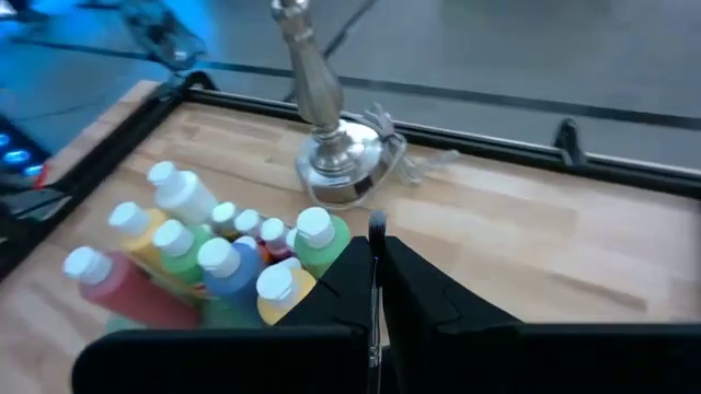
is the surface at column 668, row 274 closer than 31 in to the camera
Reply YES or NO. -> YES
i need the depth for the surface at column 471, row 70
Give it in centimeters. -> The camera is 194.7 cm from the surface at column 471, row 70.
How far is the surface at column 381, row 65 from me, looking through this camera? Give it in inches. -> Its depth is about 84.5 in.
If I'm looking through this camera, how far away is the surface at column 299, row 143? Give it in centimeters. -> Somewhere near 59.1 cm.
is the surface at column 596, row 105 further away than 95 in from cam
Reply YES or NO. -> NO
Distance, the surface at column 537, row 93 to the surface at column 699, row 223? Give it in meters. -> It's about 1.566 m.
